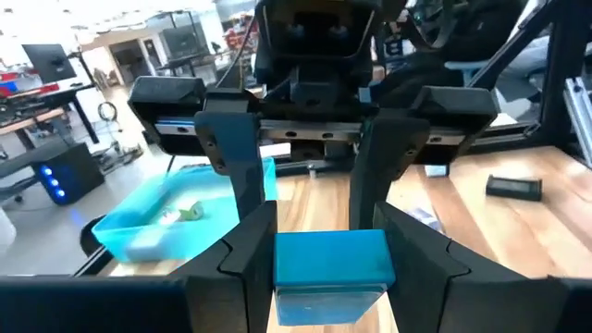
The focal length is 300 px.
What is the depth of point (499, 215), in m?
0.379
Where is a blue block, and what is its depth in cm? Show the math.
Pixel: (334, 274)
Endpoints: (274, 279), (394, 275)
Span in the image = sqrt((394 - 274)^2 + (279 - 275)^2) = 120 px
True span: about 3.3 cm
Distance = focal length * true span / span in the image = 300 * 3.3 / 120 = 8.2 cm
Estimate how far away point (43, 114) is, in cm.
304.3
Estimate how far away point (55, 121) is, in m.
3.154
